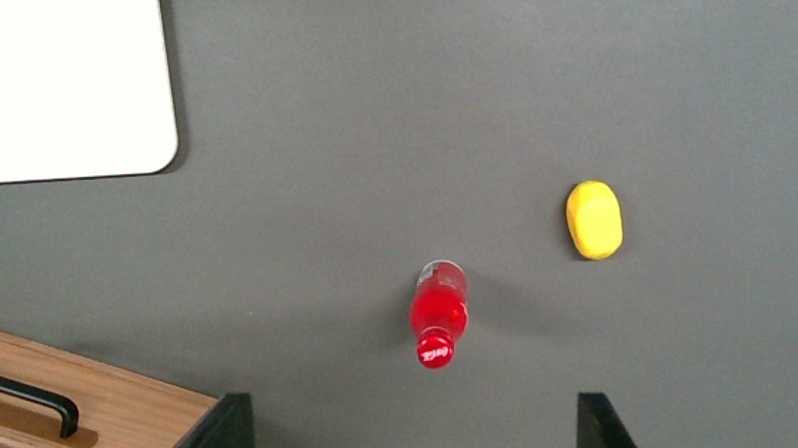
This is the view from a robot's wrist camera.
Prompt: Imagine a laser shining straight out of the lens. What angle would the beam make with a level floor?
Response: 79°

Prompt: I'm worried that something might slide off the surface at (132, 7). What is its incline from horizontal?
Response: 0°

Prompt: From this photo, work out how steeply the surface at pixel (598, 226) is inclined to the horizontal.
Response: 3°

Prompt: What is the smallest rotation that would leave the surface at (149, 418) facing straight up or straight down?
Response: 90°

